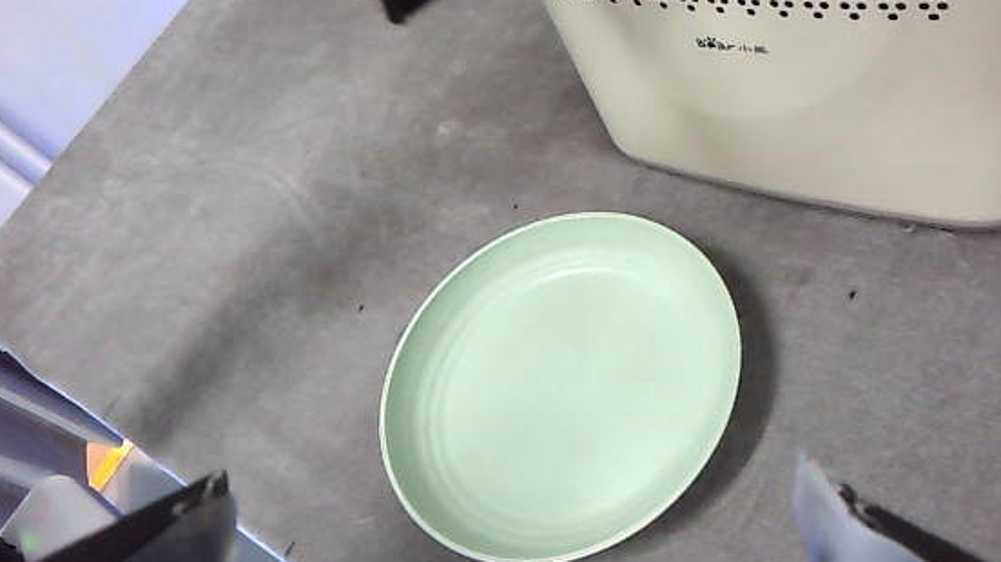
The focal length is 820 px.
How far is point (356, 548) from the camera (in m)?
0.446
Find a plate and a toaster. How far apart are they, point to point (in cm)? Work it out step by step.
Plate: at (564, 376), depth: about 43.1 cm
Toaster: at (865, 58), depth: about 30.9 cm
Gap in the image plane: about 16.5 cm
Depth gap = 43.1 - 30.9 = 12.2 cm
Straight-line distance = sqrt(gap in the image plane^2 + depth gap^2) = sqrt(16.5^2 + 12.2^2) = 20.5 cm
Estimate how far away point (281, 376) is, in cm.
53.6
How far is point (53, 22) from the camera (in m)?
1.338
